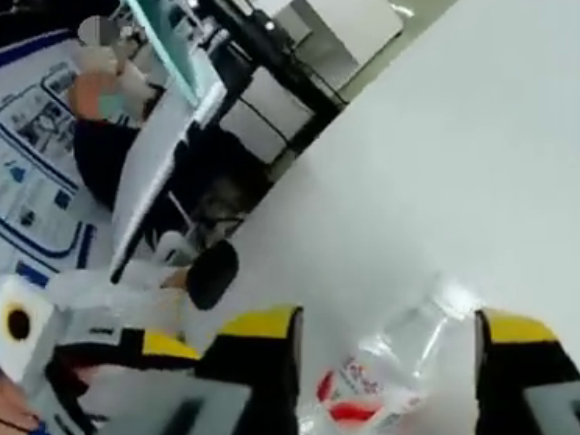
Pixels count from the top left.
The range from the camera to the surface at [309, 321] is 29.1 cm.
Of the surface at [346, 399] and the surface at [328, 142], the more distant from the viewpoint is the surface at [328, 142].
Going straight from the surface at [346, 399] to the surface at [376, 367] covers 2.9 cm.
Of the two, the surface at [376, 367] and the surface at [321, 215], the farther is the surface at [321, 215].
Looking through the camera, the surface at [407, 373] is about 16.2 cm away.
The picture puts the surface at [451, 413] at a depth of 17.0 cm.
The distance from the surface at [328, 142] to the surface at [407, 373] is 28.8 cm.
